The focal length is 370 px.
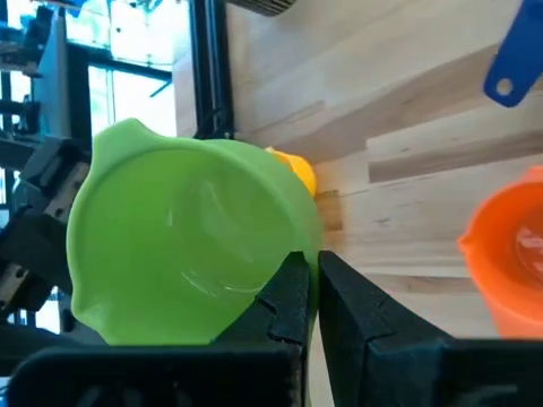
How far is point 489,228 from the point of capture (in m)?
0.242

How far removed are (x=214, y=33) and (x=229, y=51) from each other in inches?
1.46

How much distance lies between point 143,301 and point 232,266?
35mm

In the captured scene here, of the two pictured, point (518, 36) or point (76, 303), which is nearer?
point (76, 303)

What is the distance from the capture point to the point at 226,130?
0.528 meters

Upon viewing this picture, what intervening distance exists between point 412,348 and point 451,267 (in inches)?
11.32

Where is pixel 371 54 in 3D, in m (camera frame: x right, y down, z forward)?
(0.098, -0.145, 0.355)

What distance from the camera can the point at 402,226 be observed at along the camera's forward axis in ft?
1.098

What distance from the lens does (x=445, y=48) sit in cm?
30.0

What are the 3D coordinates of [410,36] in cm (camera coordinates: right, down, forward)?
(12.3, -14.9, 32.3)

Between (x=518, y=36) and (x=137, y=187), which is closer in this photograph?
(x=137, y=187)

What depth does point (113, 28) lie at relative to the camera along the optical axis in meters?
2.924

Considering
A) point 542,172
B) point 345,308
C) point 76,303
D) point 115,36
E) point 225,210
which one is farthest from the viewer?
point 115,36

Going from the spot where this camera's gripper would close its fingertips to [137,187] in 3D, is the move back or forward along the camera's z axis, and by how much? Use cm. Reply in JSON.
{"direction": "forward", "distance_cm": 1.8}

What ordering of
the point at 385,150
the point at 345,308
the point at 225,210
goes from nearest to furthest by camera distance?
the point at 345,308 < the point at 225,210 < the point at 385,150

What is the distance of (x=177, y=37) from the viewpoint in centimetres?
67.0

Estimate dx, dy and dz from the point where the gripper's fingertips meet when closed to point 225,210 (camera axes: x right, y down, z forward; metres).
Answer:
(-0.030, -0.016, 0.034)

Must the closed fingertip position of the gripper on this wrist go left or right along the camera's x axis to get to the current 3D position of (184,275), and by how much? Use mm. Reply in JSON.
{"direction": "left", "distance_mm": 47}

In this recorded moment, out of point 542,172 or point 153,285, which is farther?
point 542,172

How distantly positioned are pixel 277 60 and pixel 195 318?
1.296 ft

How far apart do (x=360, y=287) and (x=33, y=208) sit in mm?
213

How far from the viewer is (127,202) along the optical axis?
0.128 m

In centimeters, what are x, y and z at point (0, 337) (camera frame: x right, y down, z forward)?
(-14.0, 6.9, 19.0)

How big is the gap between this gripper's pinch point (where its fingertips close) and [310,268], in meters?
0.015

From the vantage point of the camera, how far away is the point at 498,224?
0.244 metres

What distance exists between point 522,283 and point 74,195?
0.997ft

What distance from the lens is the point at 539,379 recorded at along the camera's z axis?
35mm
